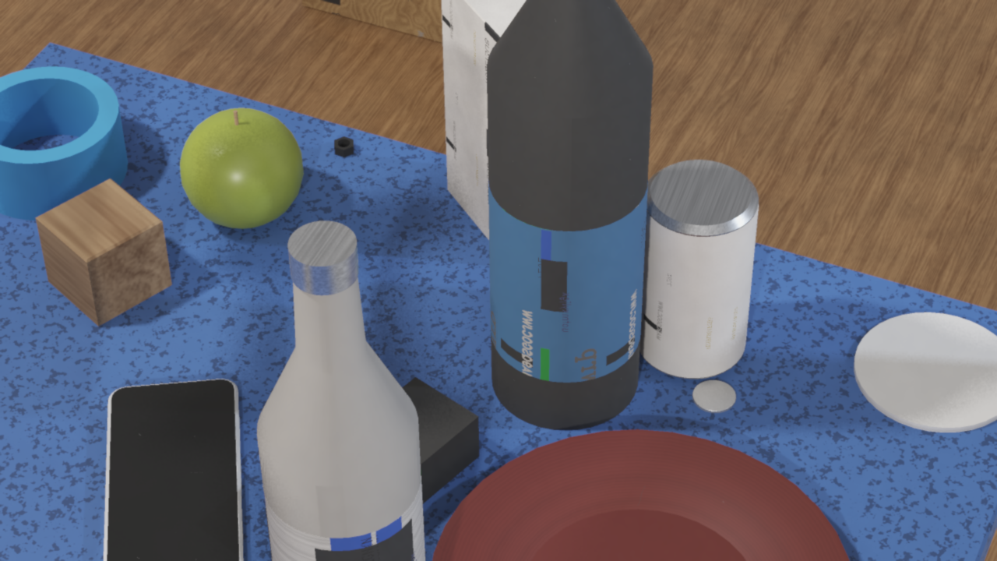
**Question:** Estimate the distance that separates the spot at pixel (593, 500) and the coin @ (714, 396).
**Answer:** ~0.11 metres

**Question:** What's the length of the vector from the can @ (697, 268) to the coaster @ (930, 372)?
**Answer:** ~0.17 metres

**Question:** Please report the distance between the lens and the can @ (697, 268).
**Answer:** ~1.25 metres

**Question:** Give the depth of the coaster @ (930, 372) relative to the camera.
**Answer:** ~1.32 metres

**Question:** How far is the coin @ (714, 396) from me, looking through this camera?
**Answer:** ~1.30 metres

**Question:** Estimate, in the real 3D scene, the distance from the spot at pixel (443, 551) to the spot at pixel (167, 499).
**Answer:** ~0.16 metres

